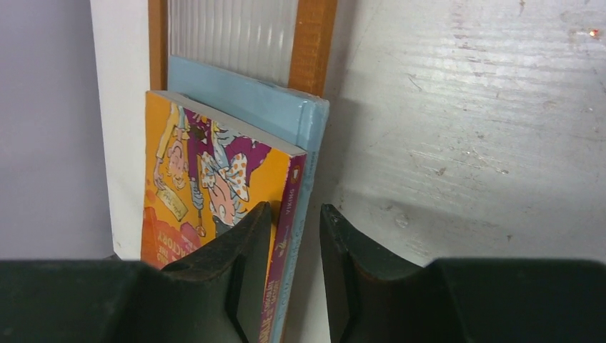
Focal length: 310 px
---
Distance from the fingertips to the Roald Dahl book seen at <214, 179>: 5.6 centimetres.
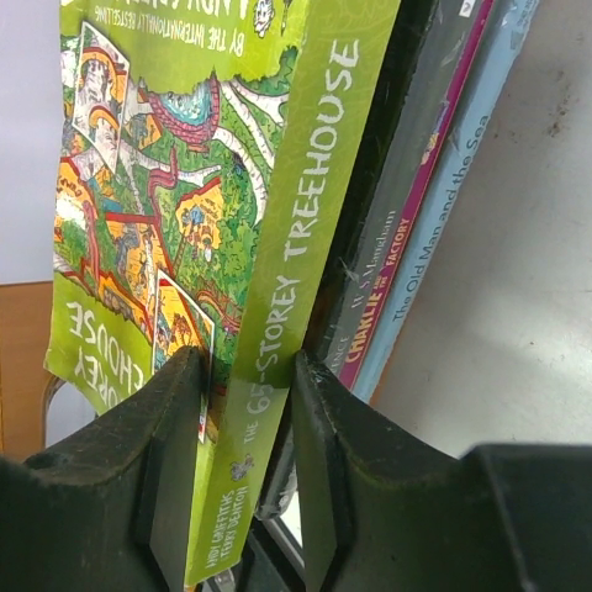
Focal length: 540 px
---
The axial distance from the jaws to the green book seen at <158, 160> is 4.9 centimetres.
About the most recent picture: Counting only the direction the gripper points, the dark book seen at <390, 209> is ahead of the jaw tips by 3.0 centimetres.
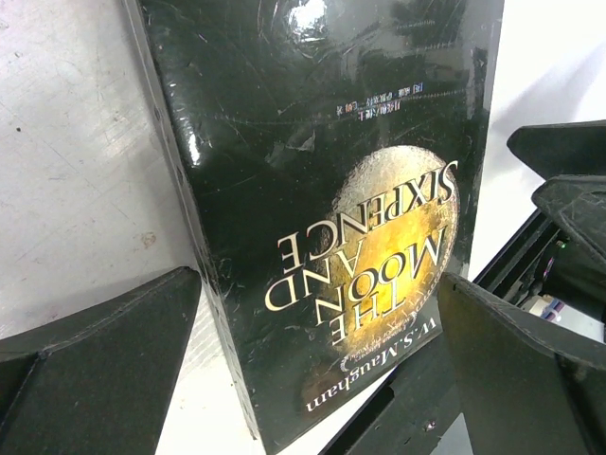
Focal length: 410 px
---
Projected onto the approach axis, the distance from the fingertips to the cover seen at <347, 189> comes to 2.9 centimetres.
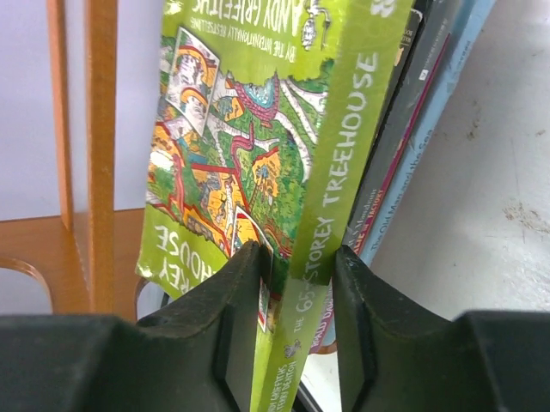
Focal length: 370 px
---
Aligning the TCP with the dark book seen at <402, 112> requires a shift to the right.
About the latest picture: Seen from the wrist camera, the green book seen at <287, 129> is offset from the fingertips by 0.2 centimetres to the left.
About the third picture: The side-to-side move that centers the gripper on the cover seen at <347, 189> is 1.1 centimetres to the right.
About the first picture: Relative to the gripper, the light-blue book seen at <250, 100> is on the left.
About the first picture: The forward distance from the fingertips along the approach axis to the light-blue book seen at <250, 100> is 5.5 centimetres.
